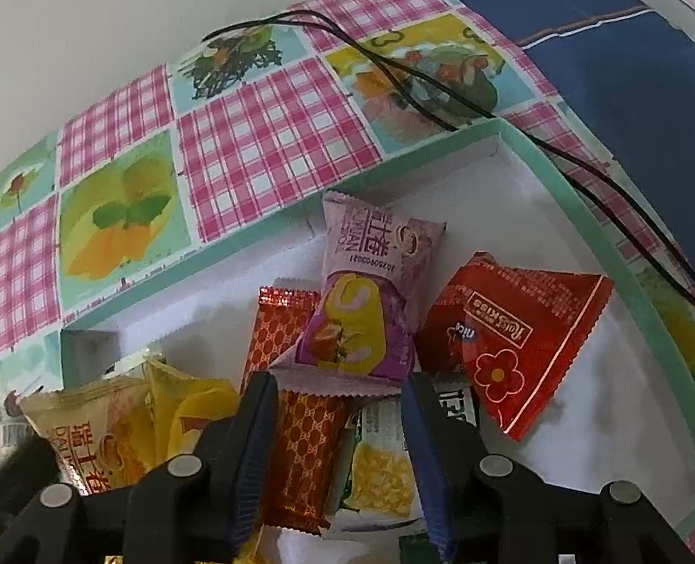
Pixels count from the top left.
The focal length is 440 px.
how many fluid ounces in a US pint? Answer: 16 fluid ounces
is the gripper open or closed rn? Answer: It's open, with a clear gap between the two dark fingers.
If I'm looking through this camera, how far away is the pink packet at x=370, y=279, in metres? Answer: 0.174
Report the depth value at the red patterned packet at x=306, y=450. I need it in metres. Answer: 0.187
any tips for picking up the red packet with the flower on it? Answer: Grip it gently so the wrapper doesn't burst and whatever's inside doesn't get crushed.
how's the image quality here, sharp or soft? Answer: It's a bit soft and grainy, but the packets are still easy to make out.
